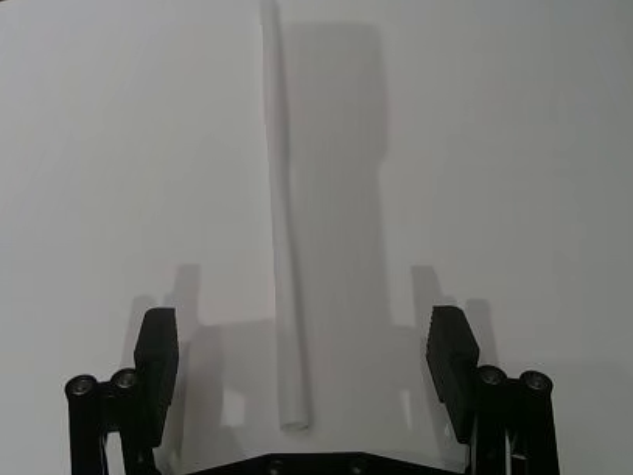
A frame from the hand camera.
### What is the depth value of the point at column 241, row 80 (cm)? Format: JSON
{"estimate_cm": 26.9}

### which one is more distant the point at column 358, row 422 or the point at column 481, row 422
Format: JSON
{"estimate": "point at column 358, row 422"}

### Please tell me the depth of the point at column 339, row 221 as seen from the camera. In cm, please. Format: JSON
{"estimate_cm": 22.3}

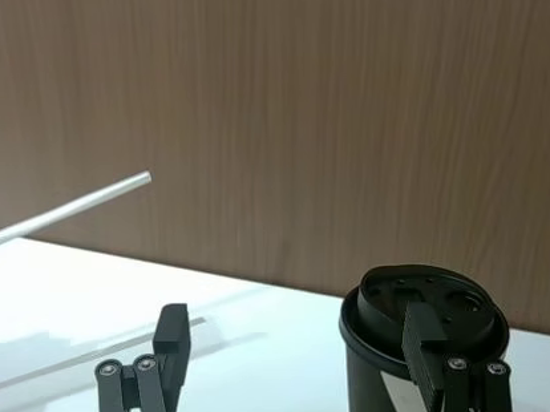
### What is the depth value of the point at column 496, row 158 (cm)? Format: JSON
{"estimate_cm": 39.9}

### Please tell me the depth of the point at column 300, row 286 as seen from the camera. In cm, please. Format: JSON
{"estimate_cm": 49.5}

